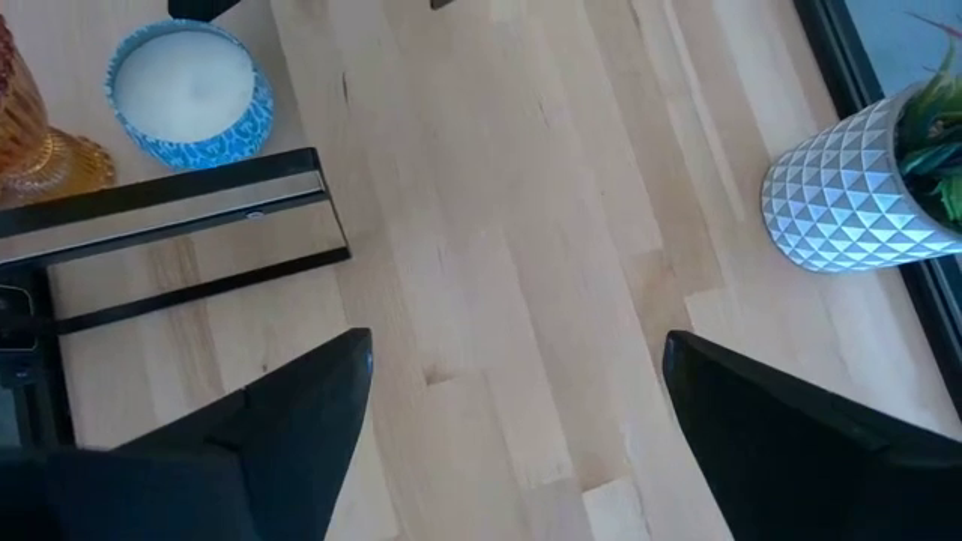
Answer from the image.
<question>Which way and how far, on each of its three axes, should the hand travel to reach the green plant? Answer in a sentence.</question>
<answer>The fingertips need to go 12.1 inches right, 1.3 inches up and 10.3 inches forward.</answer>
<question>How far left or right of the fingertips is the black bar located at (218,286)? Tell me briefly.</question>
<answer>Roughly 8.0 inches left.</answer>
<question>What's the along-axis gap between the gripper tips and the black bar located at (218,286)? Tell me briefly.</question>
<answer>Around 9.3 inches forward.</answer>
